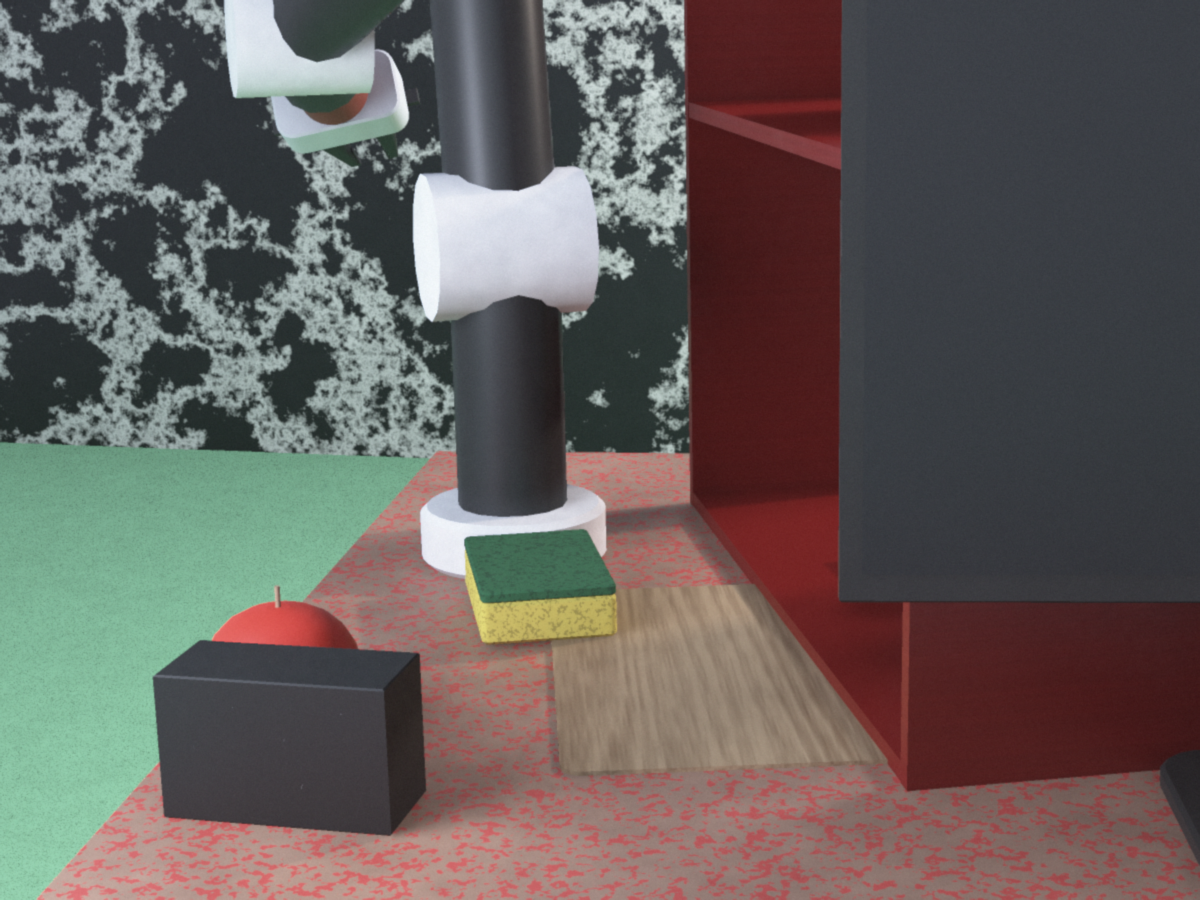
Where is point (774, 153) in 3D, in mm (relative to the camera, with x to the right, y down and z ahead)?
(115, -195, 1278)

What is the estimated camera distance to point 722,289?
4.245 ft

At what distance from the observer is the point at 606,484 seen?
54.68 inches

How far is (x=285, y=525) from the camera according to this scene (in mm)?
3902

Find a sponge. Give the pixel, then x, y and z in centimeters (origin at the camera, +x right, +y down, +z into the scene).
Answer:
(539, 587), at (-3.3, 7.4, 105.3)

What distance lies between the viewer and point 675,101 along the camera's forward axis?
4.098 meters

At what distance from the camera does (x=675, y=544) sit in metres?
1.239

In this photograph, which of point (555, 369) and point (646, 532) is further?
point (646, 532)

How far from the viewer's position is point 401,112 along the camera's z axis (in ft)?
4.935

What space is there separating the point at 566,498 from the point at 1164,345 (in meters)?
0.530

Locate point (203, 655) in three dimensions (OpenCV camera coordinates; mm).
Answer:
(-174, 90, 856)

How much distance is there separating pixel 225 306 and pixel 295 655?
369.6cm

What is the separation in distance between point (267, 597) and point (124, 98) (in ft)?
4.911

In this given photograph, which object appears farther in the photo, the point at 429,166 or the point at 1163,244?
the point at 429,166

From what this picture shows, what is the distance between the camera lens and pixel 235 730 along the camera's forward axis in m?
0.830

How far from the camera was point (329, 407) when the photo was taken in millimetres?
4452

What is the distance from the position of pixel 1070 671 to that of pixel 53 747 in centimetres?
219.5
